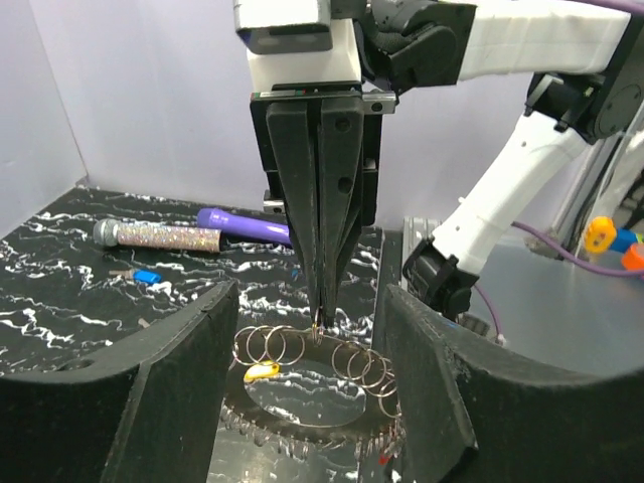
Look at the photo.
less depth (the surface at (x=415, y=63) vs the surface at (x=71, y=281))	The surface at (x=415, y=63).
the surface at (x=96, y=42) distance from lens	72.8 centimetres.
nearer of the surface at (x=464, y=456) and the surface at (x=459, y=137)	The surface at (x=464, y=456).
